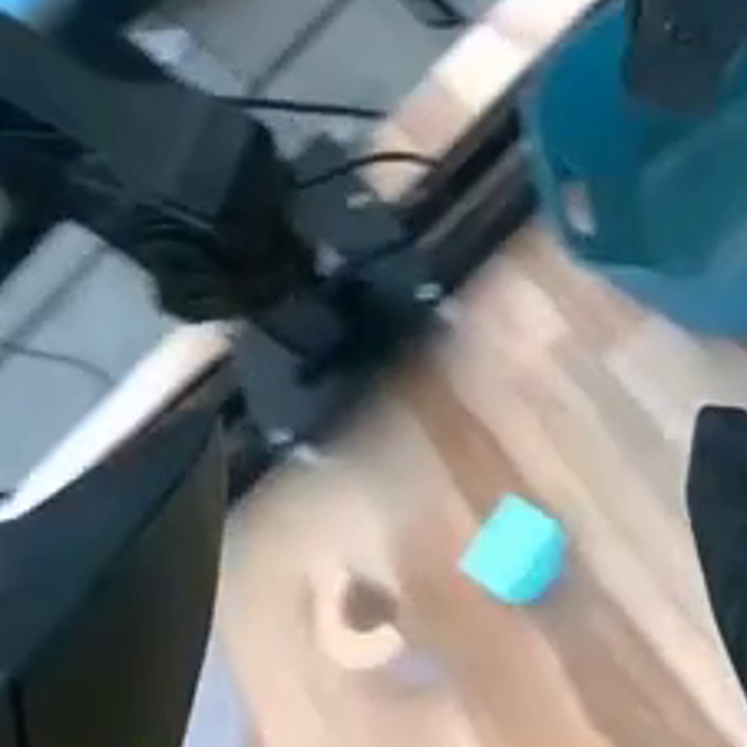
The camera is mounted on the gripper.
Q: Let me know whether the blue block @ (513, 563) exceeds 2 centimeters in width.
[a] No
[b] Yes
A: b
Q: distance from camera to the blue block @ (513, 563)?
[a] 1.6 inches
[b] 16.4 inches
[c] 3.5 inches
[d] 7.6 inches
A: b
